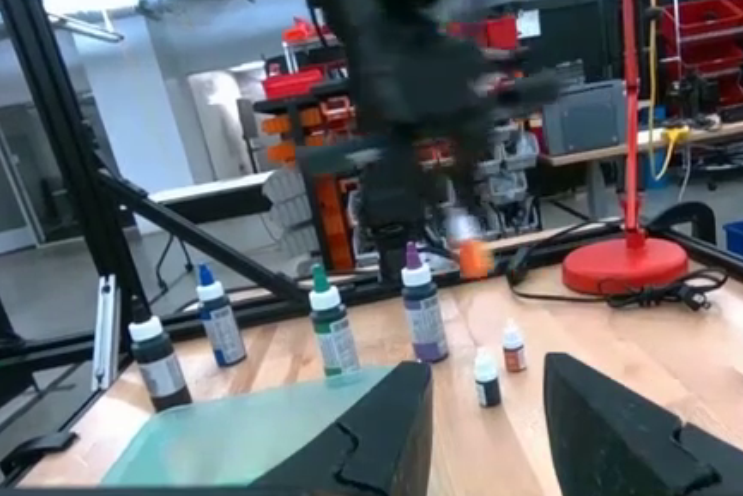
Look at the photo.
Tell the distance of the fingers tips to the purple bottle.
A) 294 millimeters
B) 614 millimeters
C) 425 millimeters
-> C
